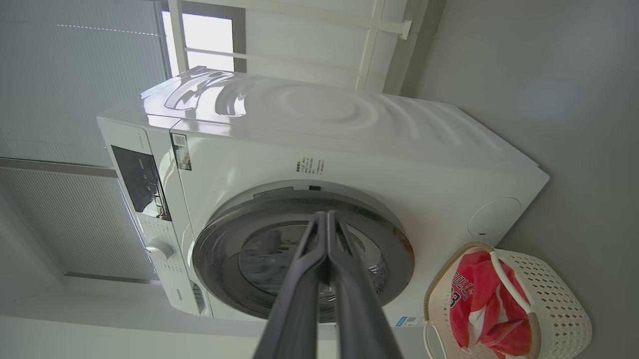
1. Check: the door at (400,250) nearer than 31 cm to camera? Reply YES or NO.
NO.
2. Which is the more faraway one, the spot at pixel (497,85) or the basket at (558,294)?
The spot at pixel (497,85) is deeper.
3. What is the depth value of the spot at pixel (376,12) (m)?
Roughly 1.153 m from the viewpoint.
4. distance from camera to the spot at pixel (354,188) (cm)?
The camera is 49.2 cm from the spot at pixel (354,188).
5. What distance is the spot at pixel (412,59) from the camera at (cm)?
Estimated at 113.0 cm.
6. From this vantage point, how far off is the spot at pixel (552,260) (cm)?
Its depth is about 48.7 cm.
